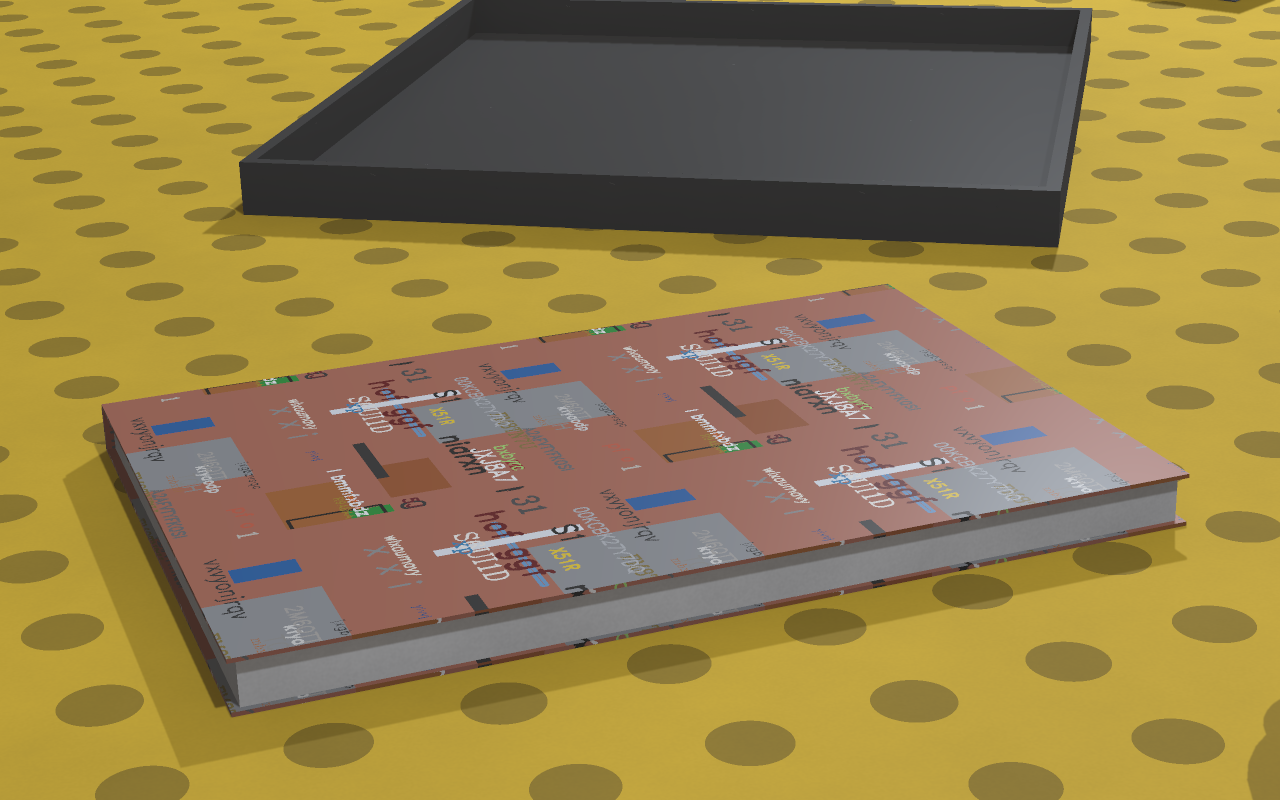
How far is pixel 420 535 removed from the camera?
1.633 ft

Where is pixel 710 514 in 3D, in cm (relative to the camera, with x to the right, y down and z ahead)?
(1.5, 2.5, 50.4)

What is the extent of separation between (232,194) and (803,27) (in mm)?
288

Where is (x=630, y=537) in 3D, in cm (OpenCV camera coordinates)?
(-0.2, 2.9, 49.4)

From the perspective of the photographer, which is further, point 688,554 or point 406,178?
point 406,178

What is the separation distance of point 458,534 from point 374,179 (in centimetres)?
27.9

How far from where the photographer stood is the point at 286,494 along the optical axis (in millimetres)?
520

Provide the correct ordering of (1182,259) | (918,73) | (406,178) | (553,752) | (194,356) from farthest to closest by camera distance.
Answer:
(918,73)
(406,178)
(1182,259)
(194,356)
(553,752)

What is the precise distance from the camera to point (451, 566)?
19.01 inches

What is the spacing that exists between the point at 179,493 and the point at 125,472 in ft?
0.155

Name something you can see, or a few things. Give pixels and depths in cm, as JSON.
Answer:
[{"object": "tray", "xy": [702, 120], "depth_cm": 85.6}]

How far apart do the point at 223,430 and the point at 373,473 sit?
48 mm

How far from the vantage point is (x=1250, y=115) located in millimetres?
855

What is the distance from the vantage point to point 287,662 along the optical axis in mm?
453

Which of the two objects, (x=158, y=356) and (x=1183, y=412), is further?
(x=158, y=356)

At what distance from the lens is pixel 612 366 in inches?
23.25

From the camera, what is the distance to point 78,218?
769mm

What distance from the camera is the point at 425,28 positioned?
3.101 feet
